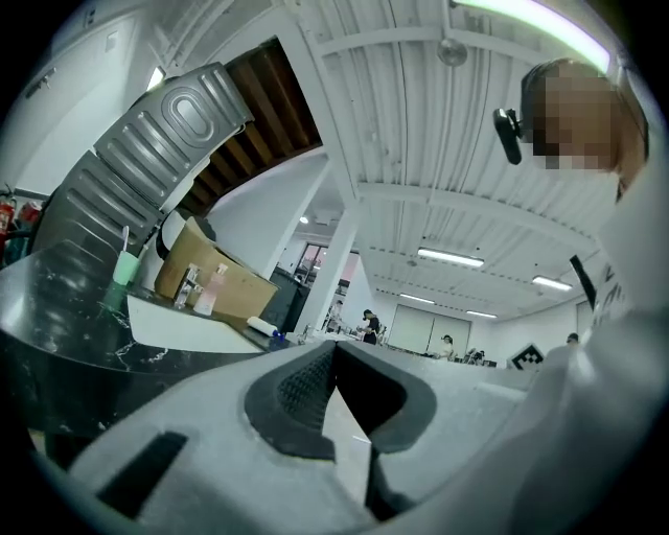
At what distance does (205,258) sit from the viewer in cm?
60.8

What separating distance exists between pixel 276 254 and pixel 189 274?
0.817 meters

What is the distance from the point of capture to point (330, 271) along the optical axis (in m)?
2.046

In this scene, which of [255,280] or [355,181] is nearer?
[255,280]

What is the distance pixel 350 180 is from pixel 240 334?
201.4cm

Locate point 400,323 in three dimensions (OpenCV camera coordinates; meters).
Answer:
(2.263, 2.025, 4.888)

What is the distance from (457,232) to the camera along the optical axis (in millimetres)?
2266

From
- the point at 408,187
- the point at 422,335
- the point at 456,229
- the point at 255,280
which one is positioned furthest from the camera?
the point at 422,335

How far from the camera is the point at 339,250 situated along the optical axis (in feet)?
7.062

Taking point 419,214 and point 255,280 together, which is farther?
point 419,214

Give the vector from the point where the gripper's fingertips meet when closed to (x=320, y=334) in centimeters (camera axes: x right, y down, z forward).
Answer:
(-18.9, 93.0, 194.0)

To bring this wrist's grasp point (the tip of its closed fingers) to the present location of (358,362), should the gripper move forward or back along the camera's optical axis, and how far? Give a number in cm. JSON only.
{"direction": "back", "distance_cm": 2.8}

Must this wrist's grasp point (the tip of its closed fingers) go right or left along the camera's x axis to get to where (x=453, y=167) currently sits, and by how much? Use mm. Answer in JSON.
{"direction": "right", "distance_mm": 1393}

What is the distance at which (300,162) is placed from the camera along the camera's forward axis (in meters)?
1.884

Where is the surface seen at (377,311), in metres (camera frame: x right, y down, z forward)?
(1.502, 1.650, 5.120)

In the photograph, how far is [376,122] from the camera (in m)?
1.327

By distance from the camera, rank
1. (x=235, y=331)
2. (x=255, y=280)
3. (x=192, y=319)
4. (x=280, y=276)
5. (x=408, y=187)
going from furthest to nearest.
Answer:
(x=408, y=187)
(x=280, y=276)
(x=255, y=280)
(x=235, y=331)
(x=192, y=319)

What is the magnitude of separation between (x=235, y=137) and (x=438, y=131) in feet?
7.315

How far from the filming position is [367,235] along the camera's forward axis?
3388 mm

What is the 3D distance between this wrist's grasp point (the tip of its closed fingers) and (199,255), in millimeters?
820

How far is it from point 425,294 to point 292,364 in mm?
5341

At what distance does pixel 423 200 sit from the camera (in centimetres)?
179.7

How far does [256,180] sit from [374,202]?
6.151 ft

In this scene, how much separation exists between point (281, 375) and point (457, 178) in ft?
7.805

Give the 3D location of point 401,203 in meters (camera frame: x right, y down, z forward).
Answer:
(1.057, -0.934, 2.247)

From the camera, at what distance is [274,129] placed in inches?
54.49
